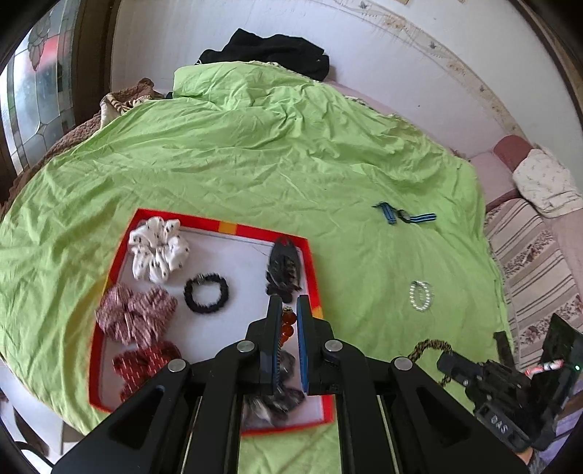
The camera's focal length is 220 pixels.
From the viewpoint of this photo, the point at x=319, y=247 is 384 mm away.
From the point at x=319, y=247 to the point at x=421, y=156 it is 478 mm.
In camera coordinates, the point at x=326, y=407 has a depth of 205 mm.
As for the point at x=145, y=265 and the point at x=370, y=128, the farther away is the point at x=370, y=128.
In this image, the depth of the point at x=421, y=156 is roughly 562 mm.
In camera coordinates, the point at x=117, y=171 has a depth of 296 mm.
